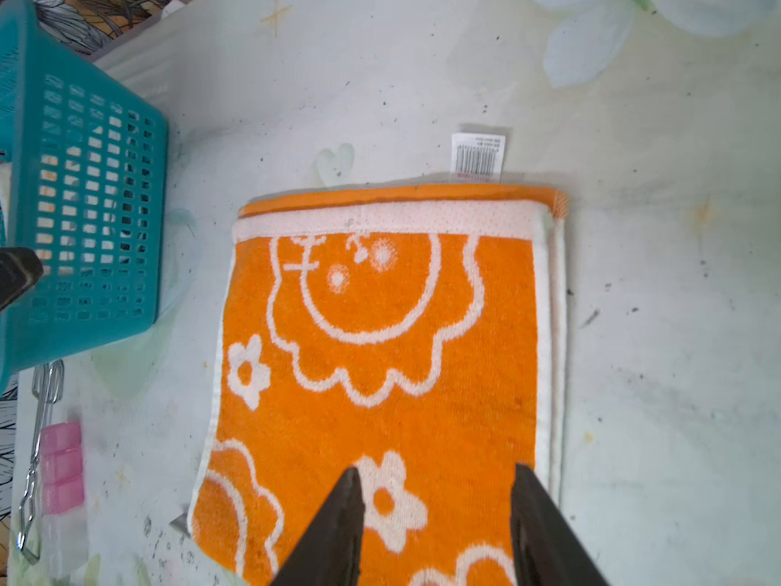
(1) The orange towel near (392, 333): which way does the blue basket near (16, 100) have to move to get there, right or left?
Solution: right
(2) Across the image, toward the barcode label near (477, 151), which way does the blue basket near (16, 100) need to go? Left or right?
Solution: right
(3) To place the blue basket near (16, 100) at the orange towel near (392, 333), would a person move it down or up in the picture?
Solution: down
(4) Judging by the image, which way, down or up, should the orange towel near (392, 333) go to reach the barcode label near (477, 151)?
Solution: up
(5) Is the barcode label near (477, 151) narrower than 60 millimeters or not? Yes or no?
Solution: Yes.
